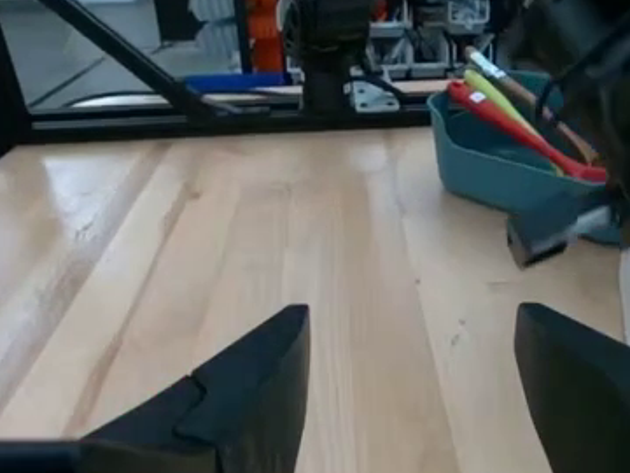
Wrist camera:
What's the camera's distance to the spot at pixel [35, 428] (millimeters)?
About 302 mm.

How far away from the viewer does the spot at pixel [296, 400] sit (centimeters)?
Roughly 9.2 cm from the viewpoint.

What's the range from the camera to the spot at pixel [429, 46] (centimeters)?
Depth: 227.0 cm.

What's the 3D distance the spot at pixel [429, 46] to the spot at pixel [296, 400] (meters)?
Just about 2.370 m.

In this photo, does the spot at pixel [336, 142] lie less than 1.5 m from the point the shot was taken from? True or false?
True.

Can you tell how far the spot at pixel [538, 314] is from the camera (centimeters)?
Around 9.7 cm.

